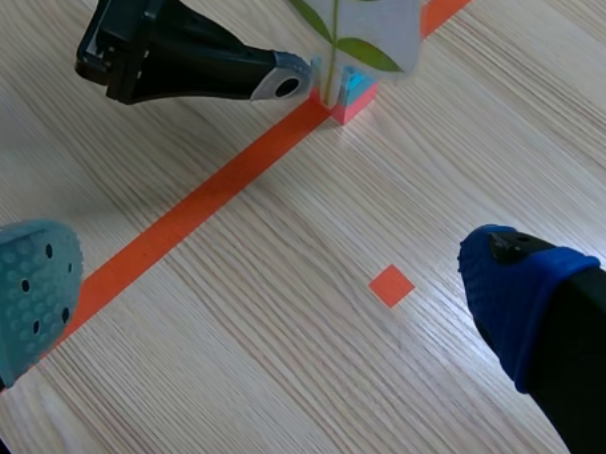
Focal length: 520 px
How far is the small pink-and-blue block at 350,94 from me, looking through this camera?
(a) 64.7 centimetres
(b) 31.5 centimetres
b

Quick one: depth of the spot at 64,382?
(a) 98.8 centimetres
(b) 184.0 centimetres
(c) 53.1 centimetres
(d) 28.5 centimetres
d

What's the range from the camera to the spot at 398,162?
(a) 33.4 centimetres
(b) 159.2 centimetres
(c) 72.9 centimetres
a

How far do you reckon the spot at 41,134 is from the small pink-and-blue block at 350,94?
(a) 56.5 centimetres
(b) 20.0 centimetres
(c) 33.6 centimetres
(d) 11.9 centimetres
b

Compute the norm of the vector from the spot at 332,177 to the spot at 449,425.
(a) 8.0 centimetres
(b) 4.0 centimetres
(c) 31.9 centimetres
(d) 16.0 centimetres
d

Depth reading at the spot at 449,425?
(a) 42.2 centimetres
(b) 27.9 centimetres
b

